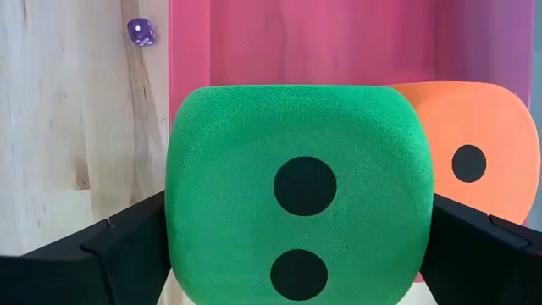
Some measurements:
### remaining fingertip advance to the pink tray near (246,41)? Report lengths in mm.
117 millimetres.

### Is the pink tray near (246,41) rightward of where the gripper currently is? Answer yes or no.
No.

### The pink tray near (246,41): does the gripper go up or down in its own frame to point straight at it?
Up.

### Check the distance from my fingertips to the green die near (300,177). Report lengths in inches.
1.6 inches.

